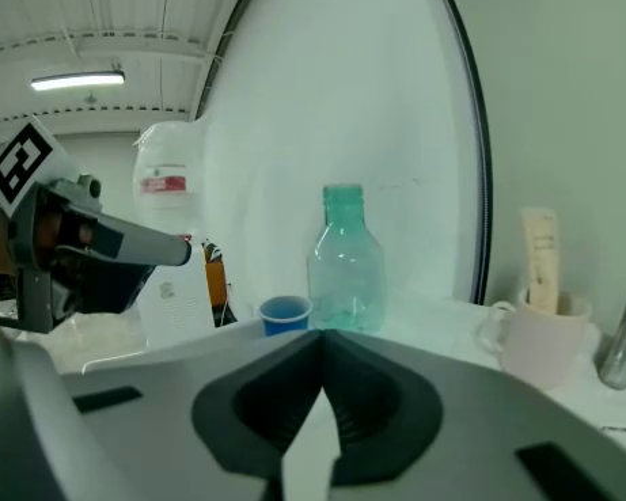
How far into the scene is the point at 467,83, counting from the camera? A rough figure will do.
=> 11 in.
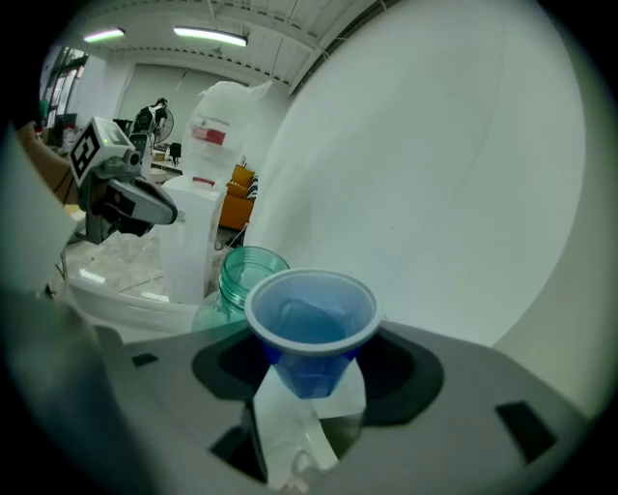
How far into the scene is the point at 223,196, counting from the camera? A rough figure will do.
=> 29 in.
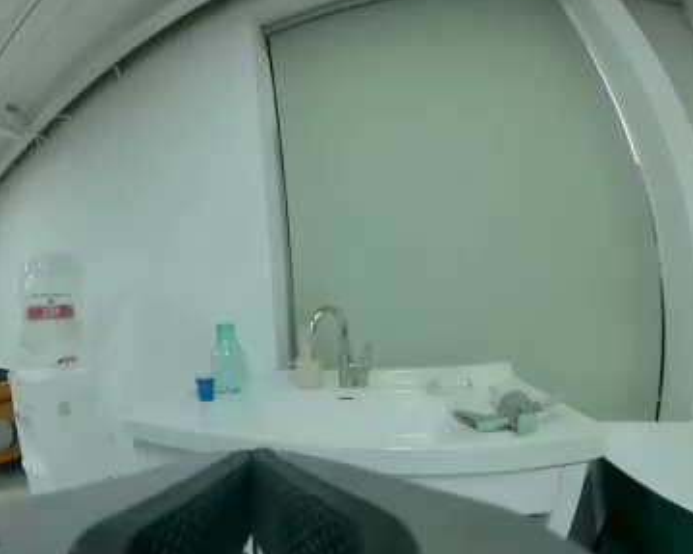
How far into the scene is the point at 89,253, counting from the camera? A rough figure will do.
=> 49 in.
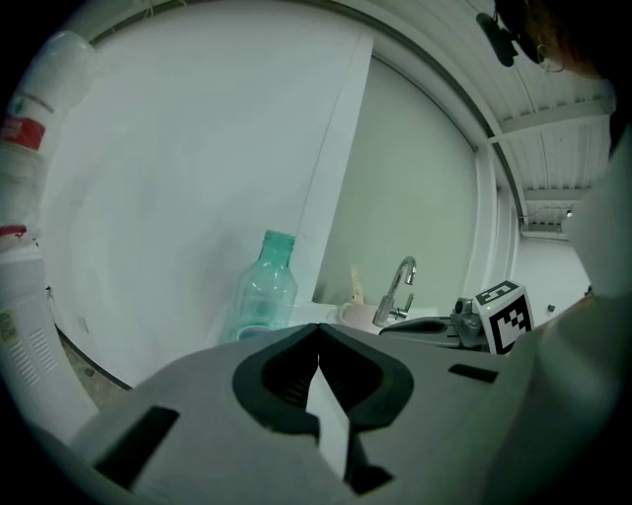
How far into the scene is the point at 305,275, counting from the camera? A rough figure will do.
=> 17 in.
